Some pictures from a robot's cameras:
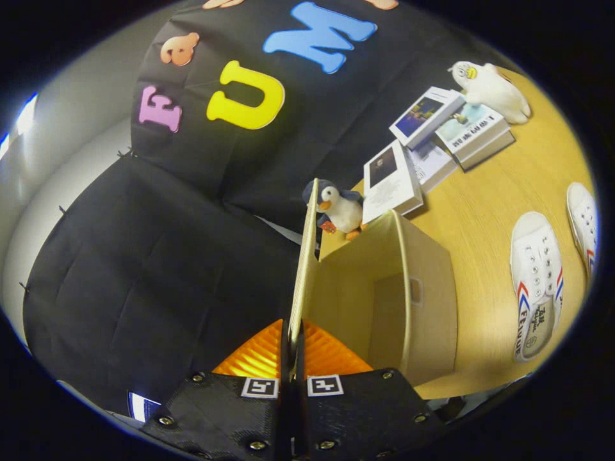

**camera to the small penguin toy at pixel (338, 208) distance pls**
60.7 cm

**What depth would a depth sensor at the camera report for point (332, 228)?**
71.0 cm

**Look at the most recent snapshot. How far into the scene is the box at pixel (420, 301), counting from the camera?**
20.4 cm

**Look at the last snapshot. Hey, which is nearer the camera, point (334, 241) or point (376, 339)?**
Point (376, 339)

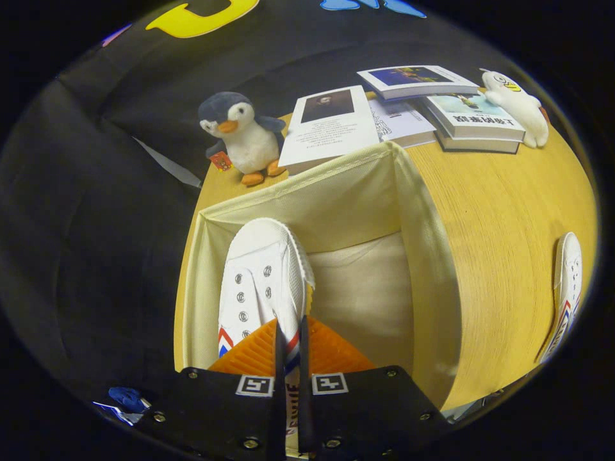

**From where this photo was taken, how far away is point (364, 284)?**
27.3 cm

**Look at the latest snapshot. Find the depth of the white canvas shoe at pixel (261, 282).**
14.5 cm

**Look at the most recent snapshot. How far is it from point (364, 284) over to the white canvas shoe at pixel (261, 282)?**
17.6 cm

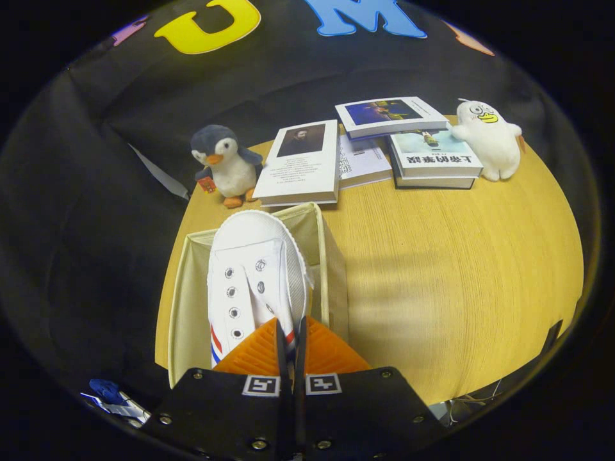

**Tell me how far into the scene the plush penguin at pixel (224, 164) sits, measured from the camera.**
41.8 cm

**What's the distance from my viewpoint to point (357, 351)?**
27.4 cm

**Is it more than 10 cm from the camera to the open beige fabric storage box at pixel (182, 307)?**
Yes

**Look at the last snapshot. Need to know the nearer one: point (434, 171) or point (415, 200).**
Point (434, 171)

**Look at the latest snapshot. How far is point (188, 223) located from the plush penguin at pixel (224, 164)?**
29.7 cm

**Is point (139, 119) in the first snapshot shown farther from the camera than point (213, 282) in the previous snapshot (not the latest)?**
Yes

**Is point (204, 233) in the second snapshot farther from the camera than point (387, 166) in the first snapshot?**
No

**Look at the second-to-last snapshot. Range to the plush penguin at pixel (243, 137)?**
35.2 cm

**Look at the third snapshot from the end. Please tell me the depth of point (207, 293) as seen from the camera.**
81.0 cm

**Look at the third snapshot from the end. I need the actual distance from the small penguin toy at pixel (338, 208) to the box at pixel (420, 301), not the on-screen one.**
43.8 cm

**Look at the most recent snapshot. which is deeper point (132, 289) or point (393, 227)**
Point (132, 289)

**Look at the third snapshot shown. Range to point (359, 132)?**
38.7 cm

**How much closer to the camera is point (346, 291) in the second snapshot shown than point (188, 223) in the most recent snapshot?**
30.8 cm

